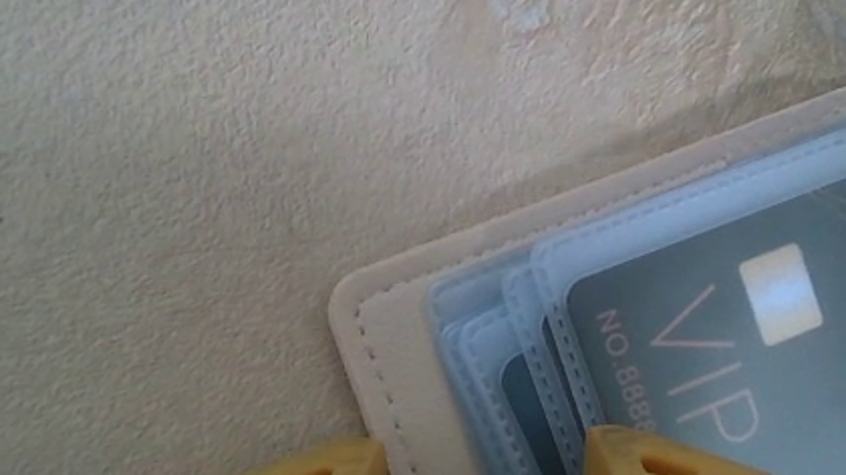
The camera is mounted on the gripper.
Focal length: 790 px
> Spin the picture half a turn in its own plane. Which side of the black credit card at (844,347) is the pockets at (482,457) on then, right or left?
right
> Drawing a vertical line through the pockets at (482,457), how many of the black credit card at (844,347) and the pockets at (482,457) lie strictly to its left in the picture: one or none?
none
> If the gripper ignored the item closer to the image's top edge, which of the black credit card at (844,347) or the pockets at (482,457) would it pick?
the pockets
